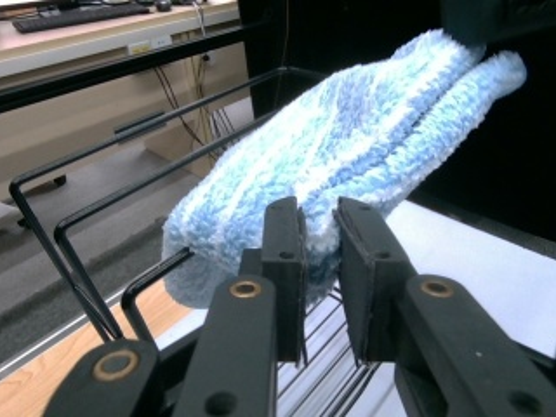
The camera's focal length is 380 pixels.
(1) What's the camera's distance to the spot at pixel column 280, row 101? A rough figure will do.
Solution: Maybe 1.4 m.
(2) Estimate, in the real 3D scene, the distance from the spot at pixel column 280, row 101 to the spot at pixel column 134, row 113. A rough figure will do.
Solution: That's roughly 0.5 m.
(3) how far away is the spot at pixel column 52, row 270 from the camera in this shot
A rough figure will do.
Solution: Close to 1.4 m.
